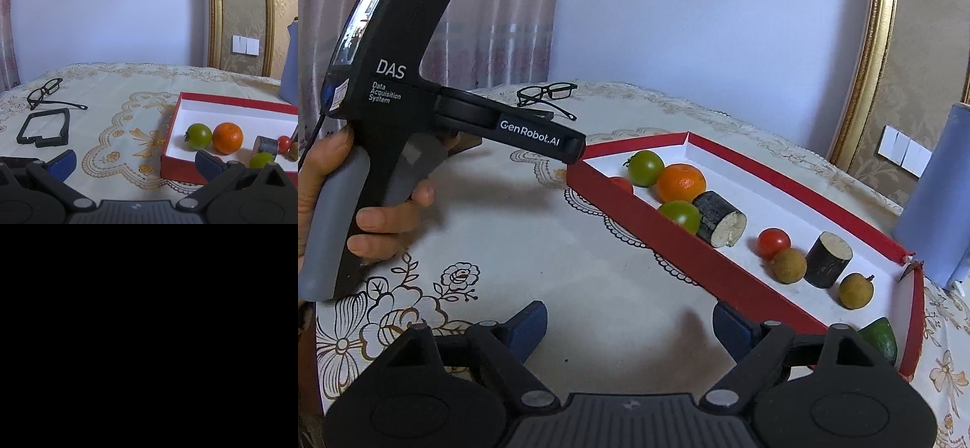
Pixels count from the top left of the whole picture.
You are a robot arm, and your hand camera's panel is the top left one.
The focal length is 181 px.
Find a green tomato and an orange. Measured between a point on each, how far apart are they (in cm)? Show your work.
Green tomato: pixel (199, 136), depth ~ 21.7 cm
Orange: pixel (228, 137), depth ~ 20.5 cm
Difference across the image ~ 3.6 cm
Depth difference = 21.7 - 20.5 = 1.2 cm
Distance = sqrt(difference across the image**2 + depth difference**2) = sqrt(3.6**2 + 1.2**2) = 3.8 cm
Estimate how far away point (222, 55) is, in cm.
83.3
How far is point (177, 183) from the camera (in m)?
0.182
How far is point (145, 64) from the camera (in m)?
0.695
